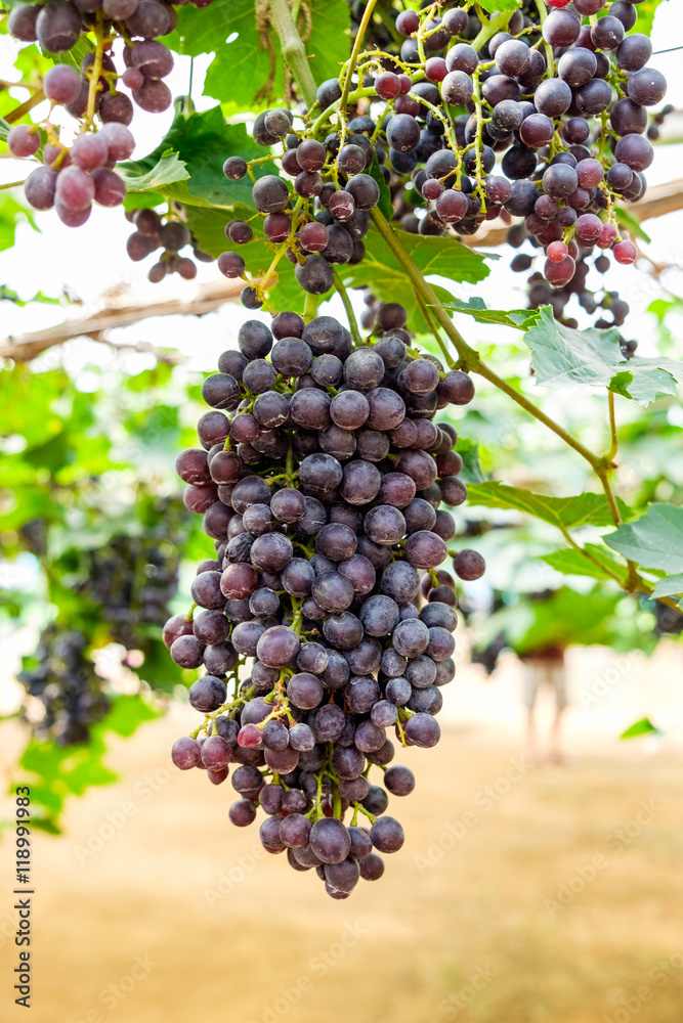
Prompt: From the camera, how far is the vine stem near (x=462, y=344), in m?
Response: 0.654 m

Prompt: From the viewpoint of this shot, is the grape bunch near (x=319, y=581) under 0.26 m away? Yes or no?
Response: No

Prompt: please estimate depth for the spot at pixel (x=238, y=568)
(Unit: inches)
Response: 23.0 in

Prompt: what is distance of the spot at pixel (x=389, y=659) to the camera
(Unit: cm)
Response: 59.3 cm

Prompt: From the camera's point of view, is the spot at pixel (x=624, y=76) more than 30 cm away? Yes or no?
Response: Yes

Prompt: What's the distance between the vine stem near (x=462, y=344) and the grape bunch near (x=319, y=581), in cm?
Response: 17.4 cm

